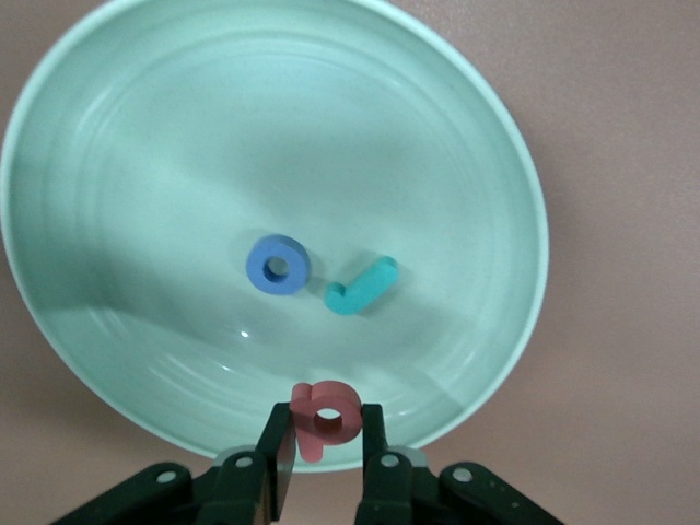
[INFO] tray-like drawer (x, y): no tray-like drawer visible
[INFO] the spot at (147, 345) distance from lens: 18.9 centimeters
